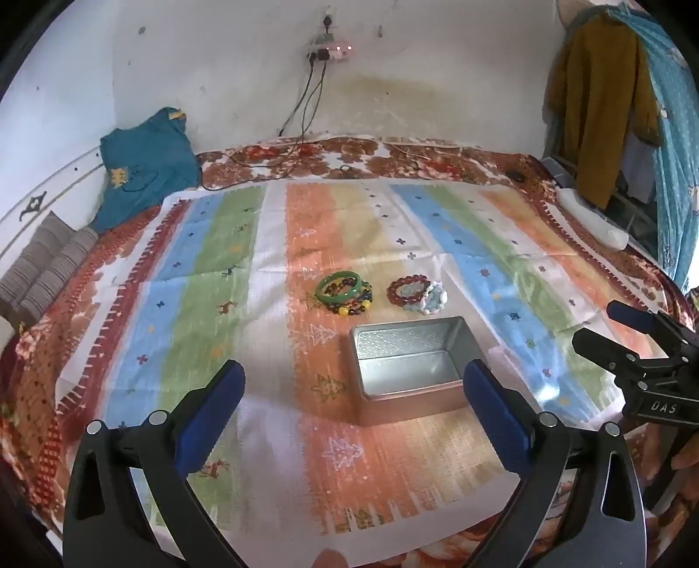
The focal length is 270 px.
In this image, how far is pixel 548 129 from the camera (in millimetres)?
981

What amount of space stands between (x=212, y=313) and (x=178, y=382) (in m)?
0.13

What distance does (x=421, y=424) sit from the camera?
10.56 inches

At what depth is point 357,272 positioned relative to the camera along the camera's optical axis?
469mm

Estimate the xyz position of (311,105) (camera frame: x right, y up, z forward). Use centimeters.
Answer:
(-16.9, 72.8, 88.0)

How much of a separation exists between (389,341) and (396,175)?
2.377ft

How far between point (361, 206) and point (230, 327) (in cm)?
44.9

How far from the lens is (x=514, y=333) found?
0.38 m

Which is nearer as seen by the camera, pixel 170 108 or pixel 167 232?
pixel 167 232

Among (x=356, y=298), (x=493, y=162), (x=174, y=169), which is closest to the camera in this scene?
(x=356, y=298)

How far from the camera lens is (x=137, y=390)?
250 millimetres

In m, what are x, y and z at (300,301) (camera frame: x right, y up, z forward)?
(-0.082, -0.020, 0.409)

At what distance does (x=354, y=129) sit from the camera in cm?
97.8

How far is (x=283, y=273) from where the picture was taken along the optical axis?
454mm

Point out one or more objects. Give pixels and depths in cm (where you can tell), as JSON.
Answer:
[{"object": "striped cloth", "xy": [209, 279], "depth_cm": 42.5}, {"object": "white roll", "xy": [590, 218]}, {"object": "teal garment", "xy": [144, 162], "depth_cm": 66.2}, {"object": "floral blanket", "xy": [393, 158], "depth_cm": 92.9}, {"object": "red beaded bracelet", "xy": [407, 289]}, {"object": "green bangle", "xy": [339, 287]}]

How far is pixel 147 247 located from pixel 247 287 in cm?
34.2

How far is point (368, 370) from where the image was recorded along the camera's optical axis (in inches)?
12.60

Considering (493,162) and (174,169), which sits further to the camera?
(493,162)
